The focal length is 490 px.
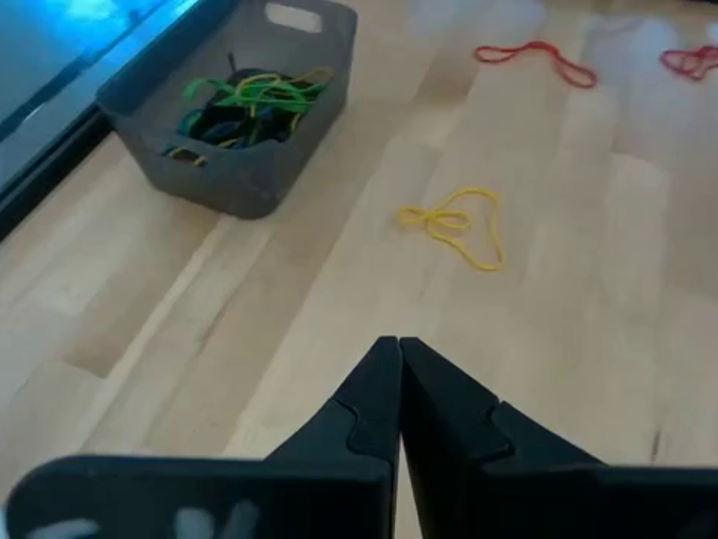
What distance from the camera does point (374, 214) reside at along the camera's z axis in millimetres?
390

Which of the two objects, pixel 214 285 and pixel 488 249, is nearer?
pixel 214 285

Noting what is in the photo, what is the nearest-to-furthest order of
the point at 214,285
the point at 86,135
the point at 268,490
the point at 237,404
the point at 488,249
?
the point at 268,490, the point at 237,404, the point at 214,285, the point at 488,249, the point at 86,135

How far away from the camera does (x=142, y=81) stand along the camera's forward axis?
1.251 ft

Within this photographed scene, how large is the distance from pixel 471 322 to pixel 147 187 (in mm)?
282

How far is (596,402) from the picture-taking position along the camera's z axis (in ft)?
1.018

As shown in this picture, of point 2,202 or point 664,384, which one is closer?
point 664,384

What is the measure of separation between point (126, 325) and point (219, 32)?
290 mm

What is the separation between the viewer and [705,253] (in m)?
0.381

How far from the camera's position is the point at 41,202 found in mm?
384

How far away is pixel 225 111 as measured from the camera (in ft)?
1.331

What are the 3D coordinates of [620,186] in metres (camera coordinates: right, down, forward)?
(0.220, -0.070, 0.417)

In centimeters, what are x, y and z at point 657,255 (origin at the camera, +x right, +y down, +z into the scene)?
(22.8, -1.1, 37.8)

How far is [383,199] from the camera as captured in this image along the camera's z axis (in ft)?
1.310

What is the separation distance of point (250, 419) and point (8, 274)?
218 mm

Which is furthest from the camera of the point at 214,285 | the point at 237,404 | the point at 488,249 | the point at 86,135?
the point at 86,135

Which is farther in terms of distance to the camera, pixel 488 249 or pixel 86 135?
pixel 86 135

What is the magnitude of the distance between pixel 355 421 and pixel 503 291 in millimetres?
306

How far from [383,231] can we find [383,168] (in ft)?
0.226

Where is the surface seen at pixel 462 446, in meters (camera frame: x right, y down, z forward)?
(0.013, 0.022, 0.062)

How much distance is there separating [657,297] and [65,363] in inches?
16.28

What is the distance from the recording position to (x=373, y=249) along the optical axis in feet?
1.217

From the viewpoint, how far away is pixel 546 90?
490 mm
